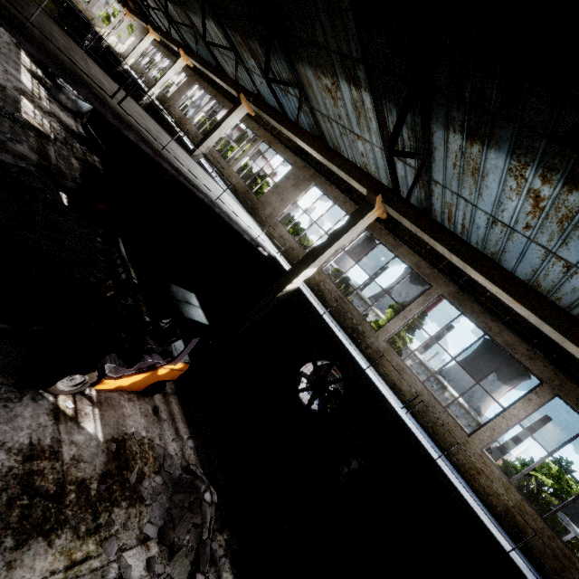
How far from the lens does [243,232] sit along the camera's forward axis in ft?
30.8

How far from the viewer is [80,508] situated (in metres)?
4.30

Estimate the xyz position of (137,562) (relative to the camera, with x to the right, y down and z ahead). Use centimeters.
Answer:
(-231, 413, 438)

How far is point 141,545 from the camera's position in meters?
4.59

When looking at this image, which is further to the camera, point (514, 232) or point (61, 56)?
point (514, 232)

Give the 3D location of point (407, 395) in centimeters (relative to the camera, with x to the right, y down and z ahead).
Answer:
(391, 352, 958)

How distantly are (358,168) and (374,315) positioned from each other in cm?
4831

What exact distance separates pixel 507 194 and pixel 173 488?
9932mm

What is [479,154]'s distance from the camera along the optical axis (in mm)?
6914

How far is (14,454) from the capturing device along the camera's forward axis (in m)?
4.13

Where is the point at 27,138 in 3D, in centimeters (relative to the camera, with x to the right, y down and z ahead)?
(-992, -570, 1096)

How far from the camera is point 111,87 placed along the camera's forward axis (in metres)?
7.57

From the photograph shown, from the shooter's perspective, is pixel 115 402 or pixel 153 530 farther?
pixel 115 402

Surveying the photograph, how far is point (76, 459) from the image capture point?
15.5ft

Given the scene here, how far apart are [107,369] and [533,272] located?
11.2 meters

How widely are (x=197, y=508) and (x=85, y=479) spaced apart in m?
2.04

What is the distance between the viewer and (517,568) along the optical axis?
18.2 feet

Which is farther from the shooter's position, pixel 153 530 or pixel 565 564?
pixel 565 564

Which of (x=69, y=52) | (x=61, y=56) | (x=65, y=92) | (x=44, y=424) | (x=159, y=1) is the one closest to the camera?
(x=44, y=424)

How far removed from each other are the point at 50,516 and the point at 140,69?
40.8 m

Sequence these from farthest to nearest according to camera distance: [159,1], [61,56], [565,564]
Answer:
[159,1]
[565,564]
[61,56]

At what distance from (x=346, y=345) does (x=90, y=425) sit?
21.4 ft

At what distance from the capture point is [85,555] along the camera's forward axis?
3973mm
